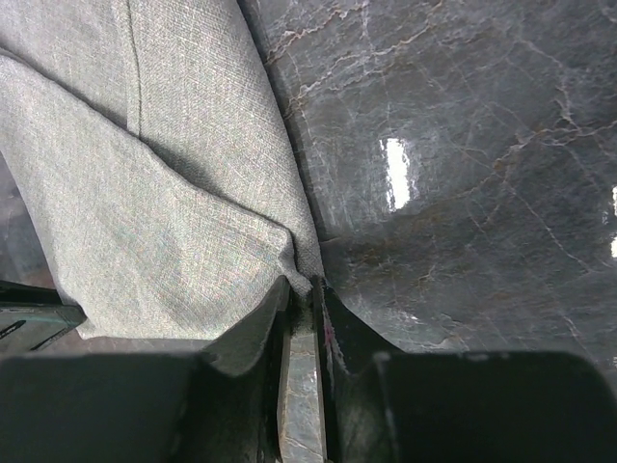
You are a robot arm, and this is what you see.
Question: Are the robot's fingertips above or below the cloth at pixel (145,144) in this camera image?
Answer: The robot's fingertips appear below the cloth at pixel (145,144) in the camera image.

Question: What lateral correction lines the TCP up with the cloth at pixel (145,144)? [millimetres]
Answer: Around 76 mm left.

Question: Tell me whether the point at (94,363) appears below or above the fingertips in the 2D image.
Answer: The point at (94,363) appears below the fingertips in the 2D image.

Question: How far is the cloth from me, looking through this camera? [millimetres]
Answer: The depth is 182 mm.

